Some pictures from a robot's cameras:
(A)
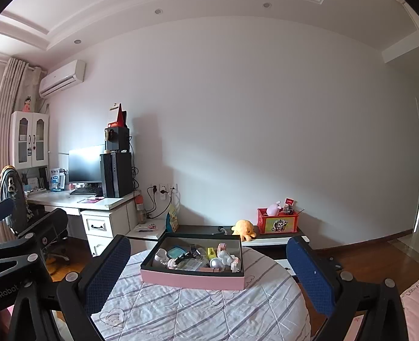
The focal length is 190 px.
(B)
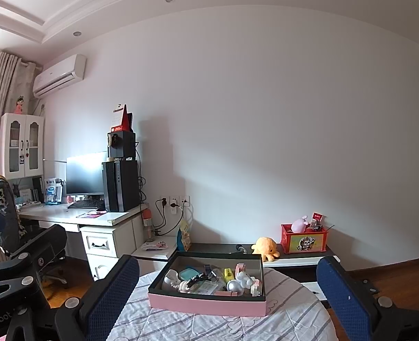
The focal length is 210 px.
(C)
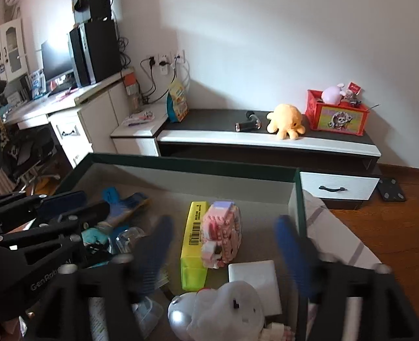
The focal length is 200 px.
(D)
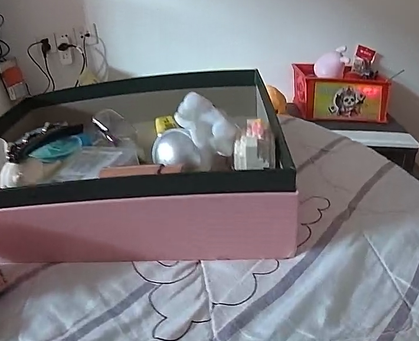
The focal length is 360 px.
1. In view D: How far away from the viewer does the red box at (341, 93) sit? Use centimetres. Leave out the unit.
119.3
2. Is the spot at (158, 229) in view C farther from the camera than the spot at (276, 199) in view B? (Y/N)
N
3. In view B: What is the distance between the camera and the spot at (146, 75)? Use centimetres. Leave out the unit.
173.9
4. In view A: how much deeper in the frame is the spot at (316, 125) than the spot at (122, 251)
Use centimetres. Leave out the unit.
145.2
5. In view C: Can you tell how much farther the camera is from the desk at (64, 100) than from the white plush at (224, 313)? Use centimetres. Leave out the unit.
72.3
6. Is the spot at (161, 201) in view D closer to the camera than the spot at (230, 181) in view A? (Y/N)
Y
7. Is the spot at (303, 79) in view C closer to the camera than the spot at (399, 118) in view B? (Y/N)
Y
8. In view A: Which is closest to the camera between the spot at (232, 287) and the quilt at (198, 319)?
quilt at (198, 319)
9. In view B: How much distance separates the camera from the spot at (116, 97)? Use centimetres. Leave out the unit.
178.4
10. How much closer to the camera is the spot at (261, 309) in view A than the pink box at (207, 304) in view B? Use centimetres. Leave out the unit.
8.5
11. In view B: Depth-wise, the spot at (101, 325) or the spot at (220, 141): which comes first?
spot at (101, 325)
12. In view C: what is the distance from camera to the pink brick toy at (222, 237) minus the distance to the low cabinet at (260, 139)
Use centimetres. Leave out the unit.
-75.0
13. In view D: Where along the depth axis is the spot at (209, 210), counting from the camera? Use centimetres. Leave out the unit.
19.8
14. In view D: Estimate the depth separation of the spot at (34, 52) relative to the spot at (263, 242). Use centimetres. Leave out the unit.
109.7
